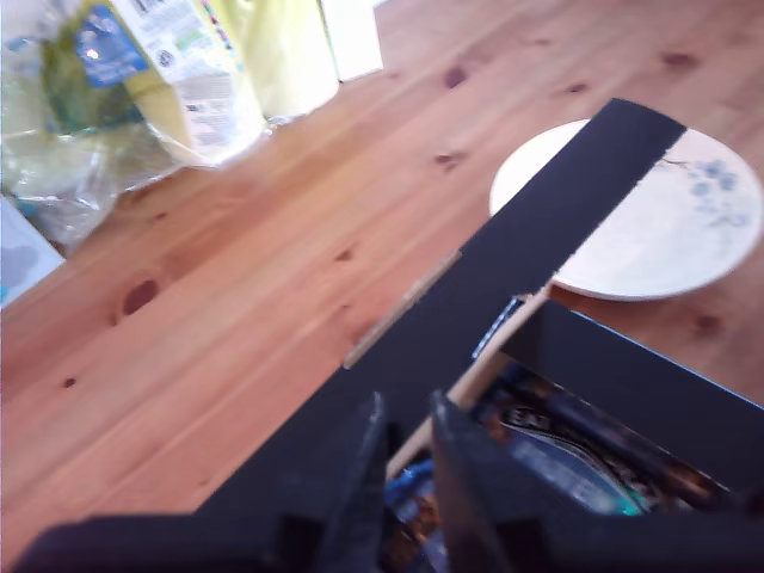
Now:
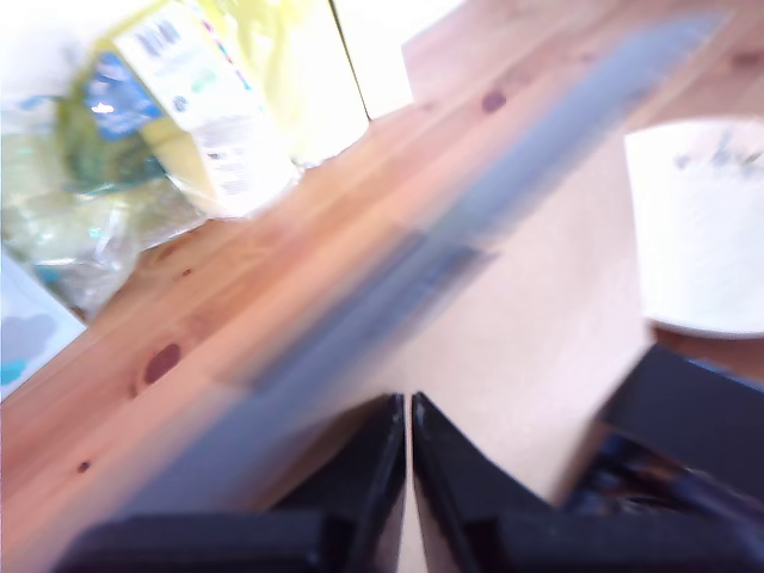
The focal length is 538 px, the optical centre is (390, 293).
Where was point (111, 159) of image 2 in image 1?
[95, 104]
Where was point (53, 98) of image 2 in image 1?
[39, 41]
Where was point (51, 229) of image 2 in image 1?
[34, 167]
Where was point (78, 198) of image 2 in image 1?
[59, 139]
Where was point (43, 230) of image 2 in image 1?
[26, 168]
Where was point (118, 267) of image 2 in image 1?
[97, 207]
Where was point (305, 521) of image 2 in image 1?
on the gripper
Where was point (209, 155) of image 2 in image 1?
[187, 107]
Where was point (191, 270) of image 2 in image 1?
[165, 214]
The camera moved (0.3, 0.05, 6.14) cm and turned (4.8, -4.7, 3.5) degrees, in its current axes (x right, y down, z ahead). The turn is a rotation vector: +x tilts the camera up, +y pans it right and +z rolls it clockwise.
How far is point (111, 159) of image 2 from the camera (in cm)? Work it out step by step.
Same point in image 1: (95, 104)
Lens distortion: small
Corrected for the turn = (95, 104) rotated by (-4.8, 4.7, -3.5) degrees = (147, 175)
Shift in x = 147 - 111 = 36 px
Pixels from centre = 147 - 390 = -243 px
Depth = (focal length · move right - pixels from centre · move ahead) / shift = (538 · 0.3 - (-243) · 6.14) / 36 = (161.4 - (-1492.02)) / 36 = 1653.42 / 36 = 45.9 cm
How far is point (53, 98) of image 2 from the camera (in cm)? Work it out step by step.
Same point in image 1: (39, 41)
Lens distortion: small
Corrected for the turn = (39, 41) rotated by (-4.8, 4.7, -3.5) degrees = (97, 123)
Shift in x = 97 - 53 = 44 px
Pixels from centre = 97 - 390 = -293 px
Depth = (focal length · move right - pixels from centre · move ahead) / shift = (538 · 0.3 - (-293) · 6.14) / 44 = (161.4 - (-1799.02)) / 44 = 1960.42 / 44 = 44.6 cm
